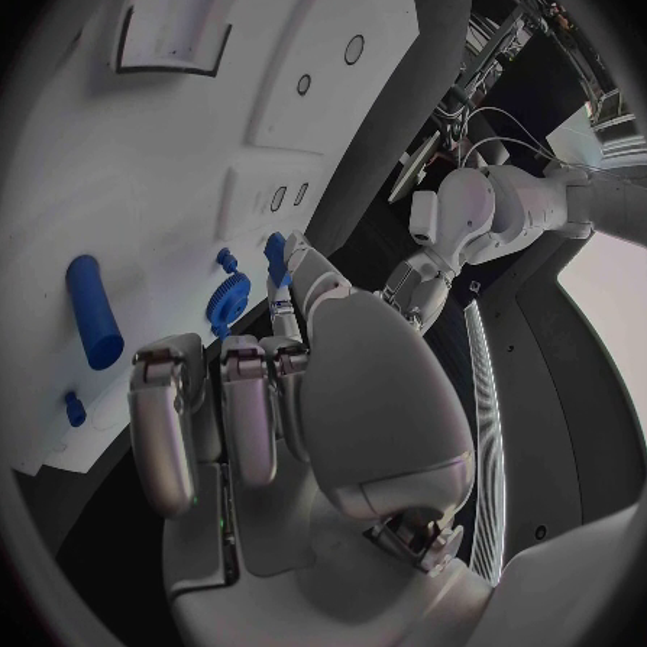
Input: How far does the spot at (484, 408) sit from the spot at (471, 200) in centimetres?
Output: In the real scene, the spot at (471, 200) and the spot at (484, 408) are separated by 194.5cm, point to point.
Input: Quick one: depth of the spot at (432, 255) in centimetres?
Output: Relative to the camera, the spot at (432, 255) sits at a depth of 22.8cm.
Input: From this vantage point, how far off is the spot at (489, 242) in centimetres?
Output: Looking through the camera, the spot at (489, 242) is about 17.6cm away.
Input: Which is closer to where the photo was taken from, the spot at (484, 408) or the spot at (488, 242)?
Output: When the spot at (484, 408) and the spot at (488, 242) are compared by distance to the camera, the closer is the spot at (488, 242).
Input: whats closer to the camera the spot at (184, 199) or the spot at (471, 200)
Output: When the spot at (184, 199) and the spot at (471, 200) are compared by distance to the camera, the closer is the spot at (184, 199).
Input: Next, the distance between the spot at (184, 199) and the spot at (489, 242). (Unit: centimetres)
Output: As the crow flies, the spot at (184, 199) to the spot at (489, 242) is 30.0cm.
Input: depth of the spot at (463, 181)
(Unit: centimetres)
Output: From where the picture was taken, the spot at (463, 181) is about 17.0cm away.
